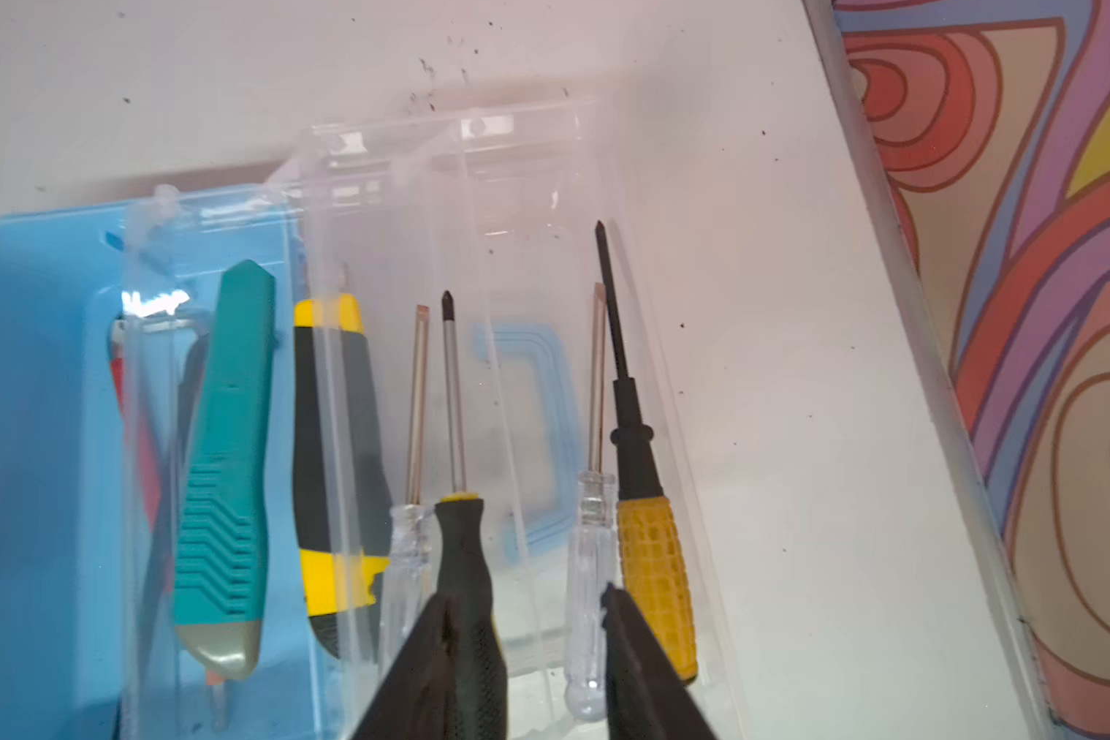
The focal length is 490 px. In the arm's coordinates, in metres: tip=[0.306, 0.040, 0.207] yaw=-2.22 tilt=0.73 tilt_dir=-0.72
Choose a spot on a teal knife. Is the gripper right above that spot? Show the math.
Teal knife: at (220, 564)
Spot straight below the gripper: (495, 526)
Gap right in the picture ≈ -0.109 m
Gap up in the picture ≈ -0.005 m
Picture right, in the arm's axes = (cos(yaw), sin(yaw)) = (cos(-2.22), sin(-2.22)) = (-0.605, -0.797)
Picture up, in the arm's axes = (-sin(yaw), cos(yaw)) = (0.797, -0.605)
Move = gap right × picture right + gap up × picture up = -0.109 × (-0.605, -0.797) + (-0.005) × (0.797, -0.605) = (0.062, 0.090) m
Target = tip + move = (0.306, 0.040) + (0.062, 0.090) = (0.368, 0.130) m
Length of the move = √(0.062² + 0.090²) = 0.109 m
Lined up (within 0.02 m)? 0.109 ≥ 0.02, so no
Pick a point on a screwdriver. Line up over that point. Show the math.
Screwdriver: at (653, 561)
Spot straight below the gripper: (495, 526)
Gap right in the picture ≈ 0.051 m
Gap up in the picture ≈ -0.001 m
Picture right, in the arm's axes = (cos(yaw), sin(yaw)) = (cos(-2.22), sin(-2.22)) = (-0.605, -0.797)
Picture up, in the arm's axes = (-sin(yaw), cos(yaw)) = (0.797, -0.605)
Move = gap right × picture right + gap up × picture up = 0.051 × (-0.605, -0.797) + (-0.001) × (0.797, -0.605) = (-0.032, -0.040) m
Target = tip + move = (0.306, 0.040) + (-0.032, -0.040) = (0.274, 0.000) m
Length of the move = √((-0.032)² + (-0.040)²) = 0.051 m
Lined up before the move (within 0.02 m)? 0.051 ≥ 0.02, so no
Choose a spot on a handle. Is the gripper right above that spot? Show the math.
Handle: at (595, 536)
Spot straight below the gripper: (495, 526)
Gap right in the picture ≈ 0.033 m
Gap up in the picture ≈ 0.006 m, after correcting for the viewing angle (in raw pixels, the point is below the landing spot)
Picture right, in the arm's axes = (cos(yaw), sin(yaw)) = (cos(-2.22), sin(-2.22)) = (-0.605, -0.797)
Picture up, in the arm's axes = (-sin(yaw), cos(yaw)) = (0.797, -0.605)
Move = gap right × picture right + gap up × picture up = 0.033 × (-0.605, -0.797) + 0.006 × (0.797, -0.605) = (-0.015, -0.030) m
Target = tip + move = (0.306, 0.040) + (-0.015, -0.030) = (0.291, 0.010) m
Length of the move = √((-0.015)² + (-0.030)²) = 0.034 m
Lined up (within 0.02 m)? 0.034 ≥ 0.02, so no
